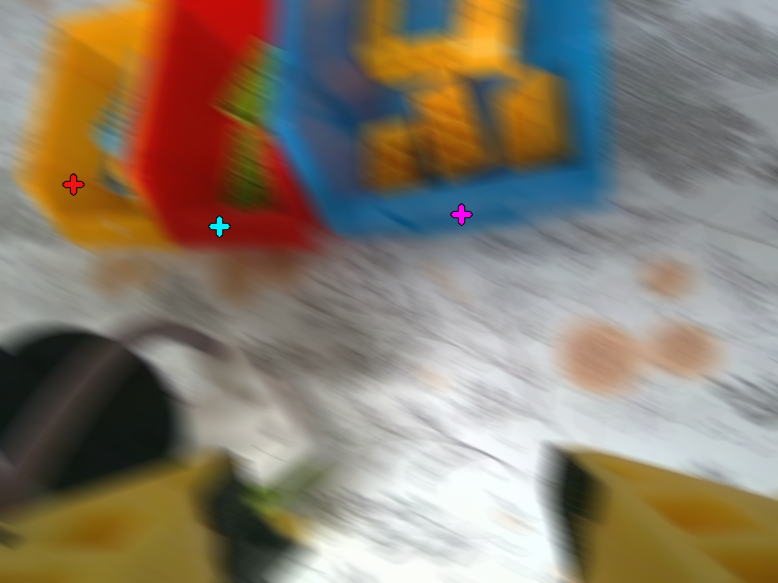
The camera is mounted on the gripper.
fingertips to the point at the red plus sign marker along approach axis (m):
0.32
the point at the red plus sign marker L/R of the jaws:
left
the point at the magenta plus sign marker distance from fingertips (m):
0.19
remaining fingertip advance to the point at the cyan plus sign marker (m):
0.25
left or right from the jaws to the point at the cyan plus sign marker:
left
